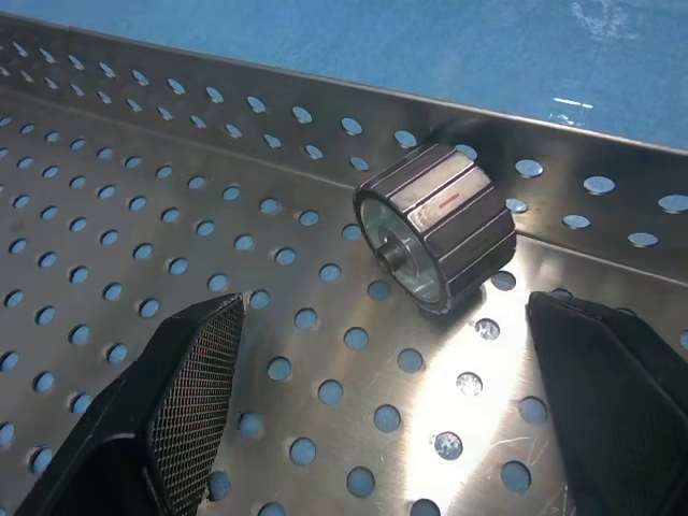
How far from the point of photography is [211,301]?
91 millimetres

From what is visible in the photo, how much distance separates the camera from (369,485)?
9.0 centimetres

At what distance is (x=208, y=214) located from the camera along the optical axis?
5.27 inches

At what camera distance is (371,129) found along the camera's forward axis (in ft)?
0.36

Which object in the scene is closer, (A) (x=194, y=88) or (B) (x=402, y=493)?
(B) (x=402, y=493)

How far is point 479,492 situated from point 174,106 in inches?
5.46

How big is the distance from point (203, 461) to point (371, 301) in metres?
0.05

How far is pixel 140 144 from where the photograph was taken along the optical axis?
15.5 centimetres

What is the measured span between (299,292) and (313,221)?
0.02 m

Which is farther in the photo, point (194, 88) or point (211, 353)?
point (194, 88)

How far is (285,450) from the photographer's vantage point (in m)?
0.10

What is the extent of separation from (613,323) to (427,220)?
38 millimetres

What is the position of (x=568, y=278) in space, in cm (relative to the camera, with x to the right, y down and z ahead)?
(5.7, 0.5, 10.6)

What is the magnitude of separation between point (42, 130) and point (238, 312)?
0.14 metres

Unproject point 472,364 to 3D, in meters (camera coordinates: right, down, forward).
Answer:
(0.031, 0.025, 0.099)

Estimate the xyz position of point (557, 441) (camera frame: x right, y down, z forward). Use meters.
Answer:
(0.046, 0.038, 0.088)

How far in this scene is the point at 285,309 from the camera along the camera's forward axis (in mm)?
114

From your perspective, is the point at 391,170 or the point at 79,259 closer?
the point at 391,170

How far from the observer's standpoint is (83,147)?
0.16m

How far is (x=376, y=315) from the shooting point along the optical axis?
109 mm

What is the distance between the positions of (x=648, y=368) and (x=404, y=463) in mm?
51
